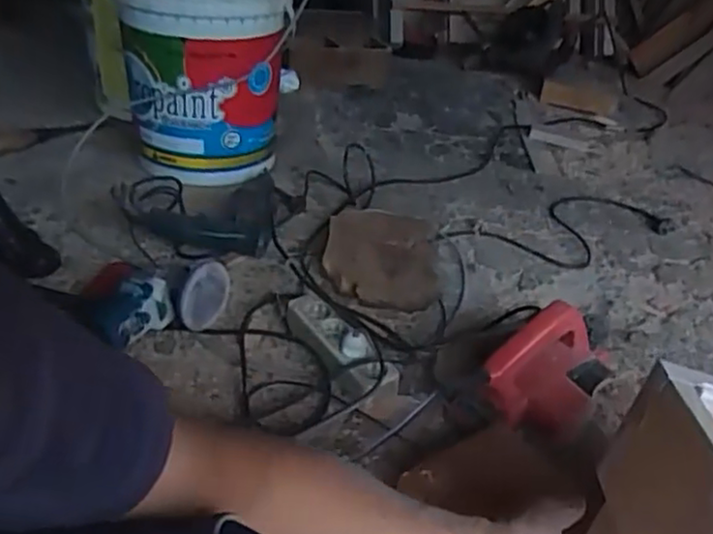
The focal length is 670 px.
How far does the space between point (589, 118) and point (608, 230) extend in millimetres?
585

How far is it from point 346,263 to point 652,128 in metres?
1.156

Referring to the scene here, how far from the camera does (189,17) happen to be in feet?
3.491

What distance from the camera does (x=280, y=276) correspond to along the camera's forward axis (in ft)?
3.503

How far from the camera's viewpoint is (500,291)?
1104 millimetres

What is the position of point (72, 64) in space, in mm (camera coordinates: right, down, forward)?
(-810, -579, 1928)

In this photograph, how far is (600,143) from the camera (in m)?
1.658

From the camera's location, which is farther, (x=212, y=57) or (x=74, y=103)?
(x=74, y=103)

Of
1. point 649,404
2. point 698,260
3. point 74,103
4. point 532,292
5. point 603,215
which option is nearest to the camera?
point 649,404

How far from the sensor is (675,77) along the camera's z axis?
85.44 inches

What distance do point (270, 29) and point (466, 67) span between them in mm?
1021

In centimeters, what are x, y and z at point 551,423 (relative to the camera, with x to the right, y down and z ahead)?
(24.1, 19.3, 81.7)

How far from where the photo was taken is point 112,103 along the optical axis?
139.0 centimetres

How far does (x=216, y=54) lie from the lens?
43.43 inches

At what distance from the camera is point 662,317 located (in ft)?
3.595

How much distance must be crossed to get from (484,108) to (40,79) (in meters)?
1.306

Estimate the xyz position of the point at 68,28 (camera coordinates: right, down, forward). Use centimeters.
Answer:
(-79.7, -66.1, 187.0)

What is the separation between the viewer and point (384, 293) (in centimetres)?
100.6

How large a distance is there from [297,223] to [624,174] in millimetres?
814

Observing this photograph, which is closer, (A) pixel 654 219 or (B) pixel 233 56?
(B) pixel 233 56

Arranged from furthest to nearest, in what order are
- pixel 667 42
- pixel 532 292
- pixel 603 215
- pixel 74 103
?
pixel 667 42, pixel 74 103, pixel 603 215, pixel 532 292

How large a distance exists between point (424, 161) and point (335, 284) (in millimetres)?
527

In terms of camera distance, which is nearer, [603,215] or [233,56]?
[233,56]
